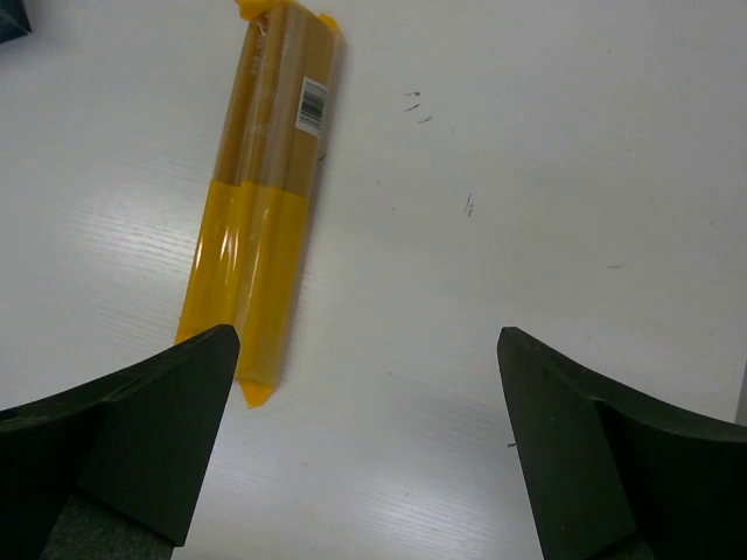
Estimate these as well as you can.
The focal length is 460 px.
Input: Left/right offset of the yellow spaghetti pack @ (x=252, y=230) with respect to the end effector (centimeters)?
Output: 8.2 to the left
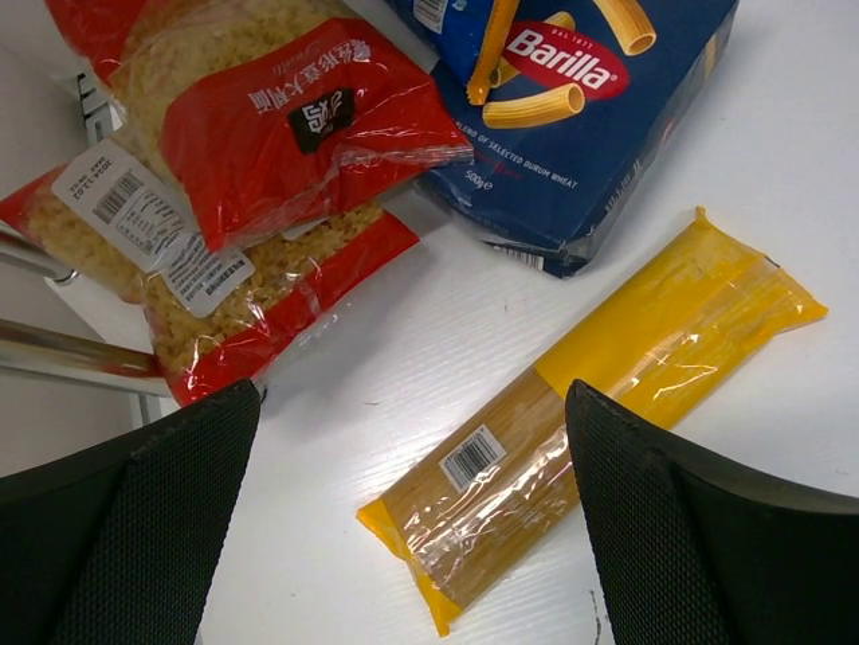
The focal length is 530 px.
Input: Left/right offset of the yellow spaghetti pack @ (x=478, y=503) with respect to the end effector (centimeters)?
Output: 3.5 to the right
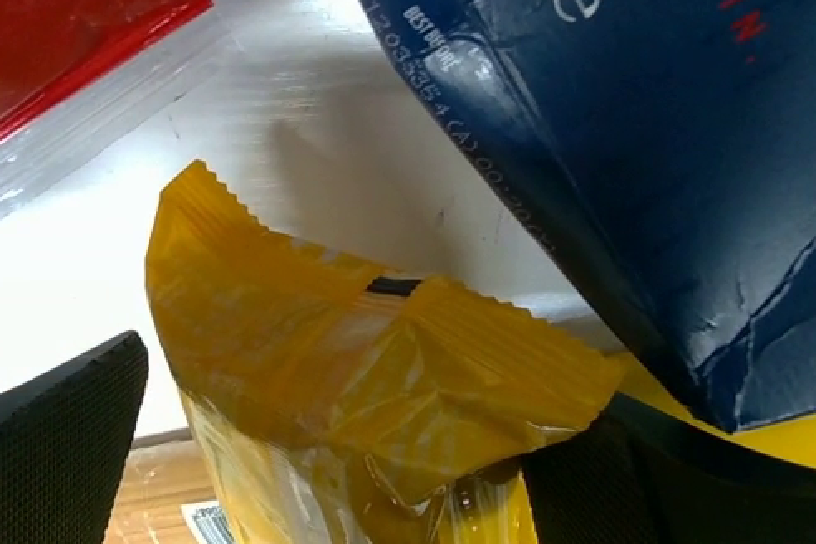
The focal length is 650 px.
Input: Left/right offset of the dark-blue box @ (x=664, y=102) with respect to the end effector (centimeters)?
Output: 4.3 to the right
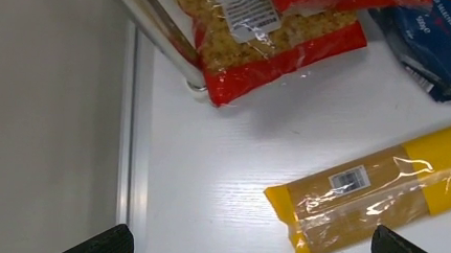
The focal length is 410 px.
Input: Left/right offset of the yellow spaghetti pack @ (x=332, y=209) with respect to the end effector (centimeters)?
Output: 7.3 to the right
